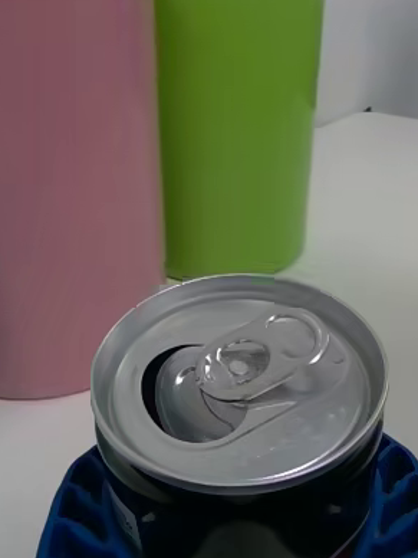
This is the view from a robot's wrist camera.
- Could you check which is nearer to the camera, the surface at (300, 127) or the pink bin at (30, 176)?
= pink bin at (30, 176)
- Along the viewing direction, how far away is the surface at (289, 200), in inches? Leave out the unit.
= 16.8
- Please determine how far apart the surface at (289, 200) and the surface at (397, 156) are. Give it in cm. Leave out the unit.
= 34.1
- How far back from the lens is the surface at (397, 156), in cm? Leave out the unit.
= 70.1
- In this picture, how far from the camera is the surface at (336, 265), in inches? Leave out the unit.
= 18.2
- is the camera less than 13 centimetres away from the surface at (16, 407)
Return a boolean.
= False
